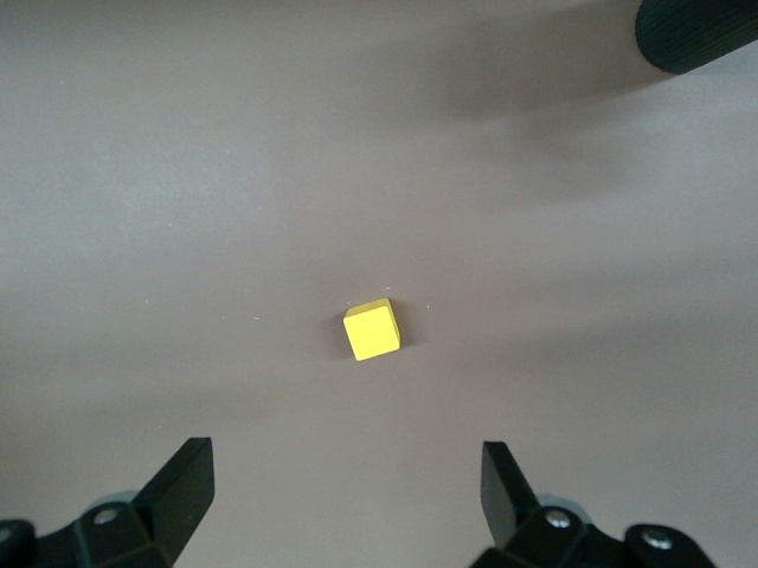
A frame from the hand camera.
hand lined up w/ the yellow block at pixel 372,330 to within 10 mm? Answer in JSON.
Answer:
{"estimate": false}
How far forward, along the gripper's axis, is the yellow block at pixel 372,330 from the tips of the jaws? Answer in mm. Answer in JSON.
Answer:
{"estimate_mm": 317}
